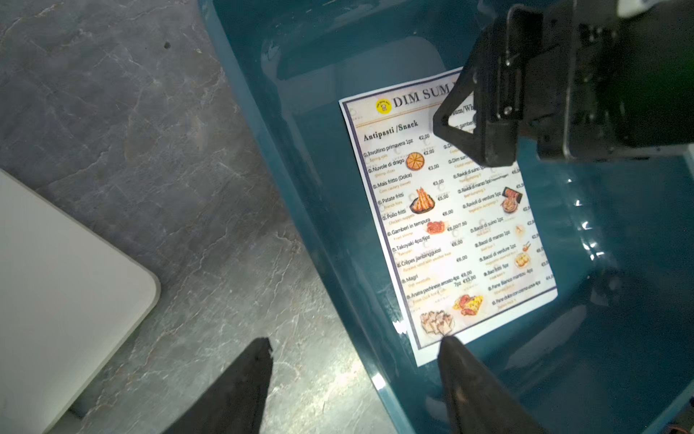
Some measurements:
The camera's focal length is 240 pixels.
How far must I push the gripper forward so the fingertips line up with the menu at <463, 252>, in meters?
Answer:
About 0.106m.
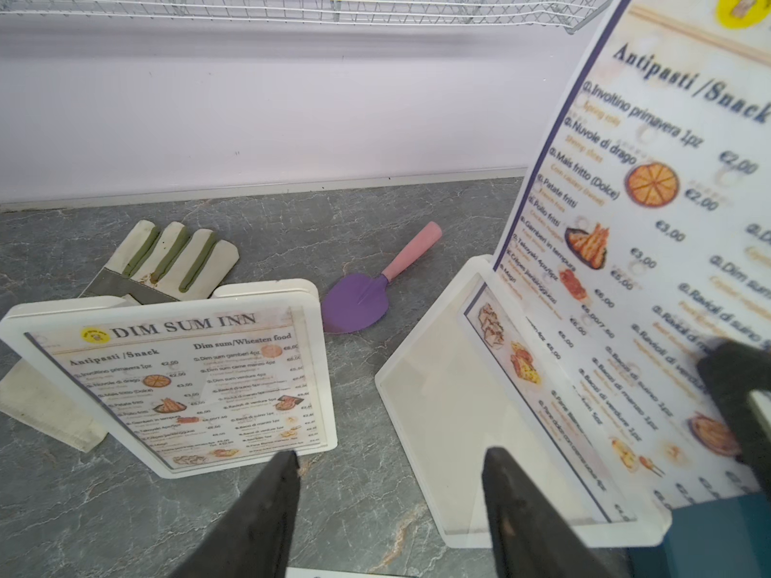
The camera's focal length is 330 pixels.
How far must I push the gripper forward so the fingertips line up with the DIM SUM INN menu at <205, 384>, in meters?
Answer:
About 0.114m.
